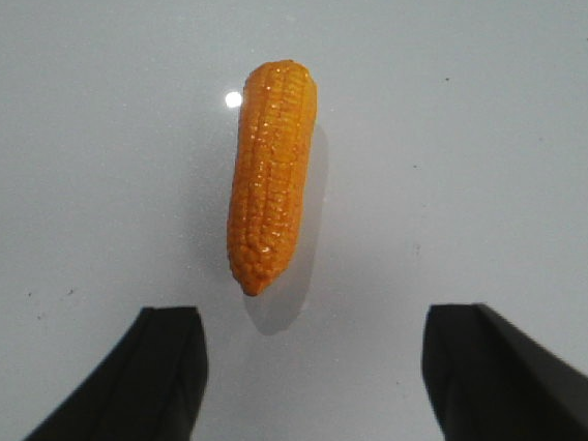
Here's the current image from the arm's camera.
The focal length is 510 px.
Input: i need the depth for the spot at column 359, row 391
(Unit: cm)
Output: 27 cm
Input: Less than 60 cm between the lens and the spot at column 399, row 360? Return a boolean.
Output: True
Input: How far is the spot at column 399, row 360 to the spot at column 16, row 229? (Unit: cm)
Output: 23 cm
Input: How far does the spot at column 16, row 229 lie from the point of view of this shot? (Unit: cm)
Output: 31 cm
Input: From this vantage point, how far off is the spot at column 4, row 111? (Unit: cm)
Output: 33 cm
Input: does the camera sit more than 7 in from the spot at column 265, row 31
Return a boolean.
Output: True
